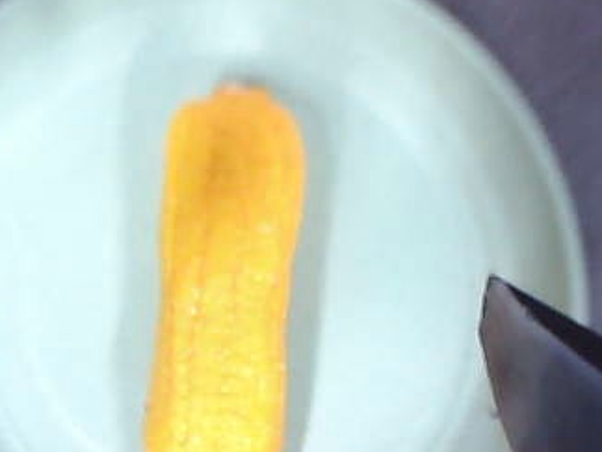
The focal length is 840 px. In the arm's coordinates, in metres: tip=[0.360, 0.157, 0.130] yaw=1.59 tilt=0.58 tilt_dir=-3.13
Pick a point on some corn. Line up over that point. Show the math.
Corn: at (225, 326)
Going straight down, the gripper lands at: (230, 305)
Error right in the image ~ -0.001 m
Error up in the image ~ -0.005 m
Image right, in the arm's axes = (cos(yaw), sin(yaw)) = (cos(1.59), sin(1.59)) = (-0.019, 1.000)
Image up, in the arm's axes = (-sin(yaw), cos(yaw)) = (-1.000, -0.019)
Move = error right * image right + error up * image up = -0.001 * (-0.019, 1.000) + (-0.005) * (-1.000, -0.019) = (0.005, -0.001) m
New position = tip + move = (0.360, 0.157) + (0.005, -0.001) = (0.365, 0.156) m
Length of the move = sqrt(0.005**2 + (-0.001)**2) = 0.005 m
Lined up before moving (within 0.02 m)? 0.005 < 0.02, so yes
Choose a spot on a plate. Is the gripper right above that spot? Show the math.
Plate: at (444, 177)
Going straight down, the gripper lands at: (230, 305)
Error right in the image ~ 0.063 m
Error up in the image ~ 0.038 m
Image right, in the arm's axes = (cos(yaw), sin(yaw)) = (cos(1.59), sin(1.59)) = (-0.019, 1.000)
Image up, in the arm's axes = (-sin(yaw), cos(yaw)) = (-1.000, -0.019)
Move = error right * image right + error up * image up = 0.063 * (-0.019, 1.000) + 0.038 * (-1.000, -0.019) = (-0.039, 0.062) m
New position = tip + move = (0.360, 0.157) + (-0.039, 0.062) = (0.321, 0.219) m
Length of the move = sqrt((-0.039)**2 + 0.062**2) = 0.073 m
Lined up (within 0.02 m)? 0.073 >= 0.02, so no
